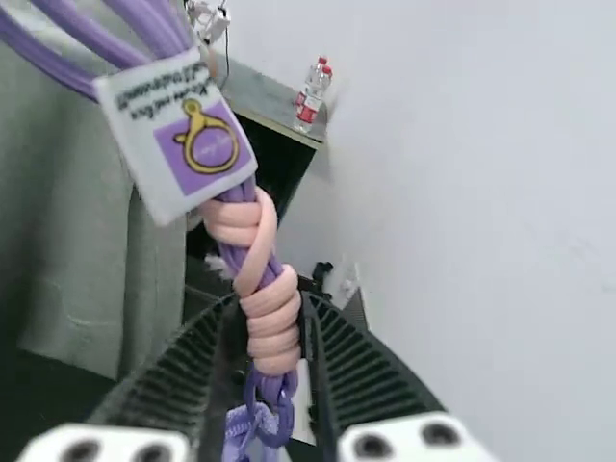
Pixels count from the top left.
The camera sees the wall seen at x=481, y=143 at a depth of 0.97 meters.
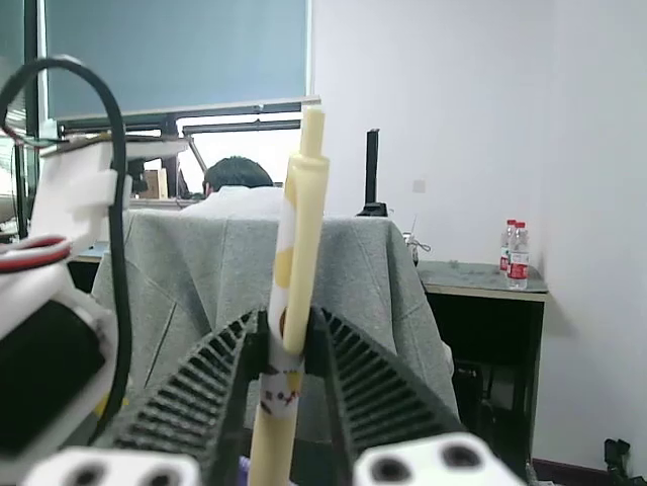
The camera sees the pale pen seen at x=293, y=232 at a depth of 0.12 meters.
